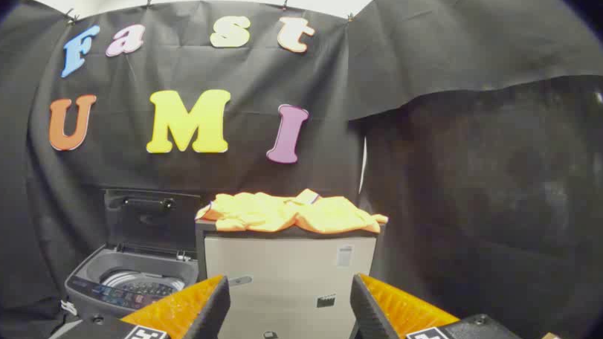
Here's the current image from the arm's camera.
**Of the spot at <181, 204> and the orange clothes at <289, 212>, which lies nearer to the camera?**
The orange clothes at <289, 212>

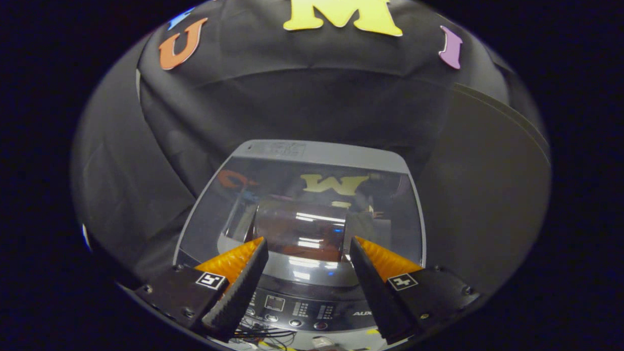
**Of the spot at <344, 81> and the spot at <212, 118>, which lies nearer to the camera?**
The spot at <344, 81>

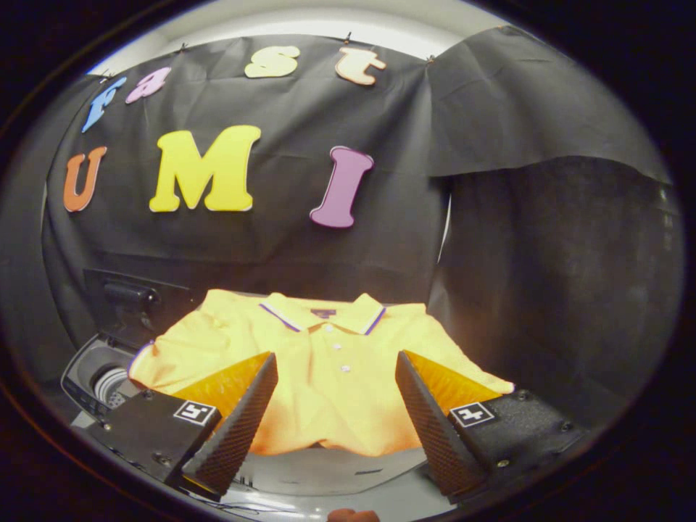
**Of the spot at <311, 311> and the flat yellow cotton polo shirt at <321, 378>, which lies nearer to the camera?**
The flat yellow cotton polo shirt at <321, 378>

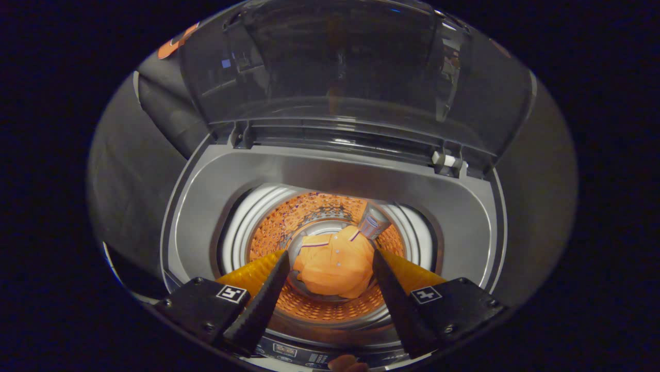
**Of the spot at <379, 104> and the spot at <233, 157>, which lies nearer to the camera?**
The spot at <379, 104>

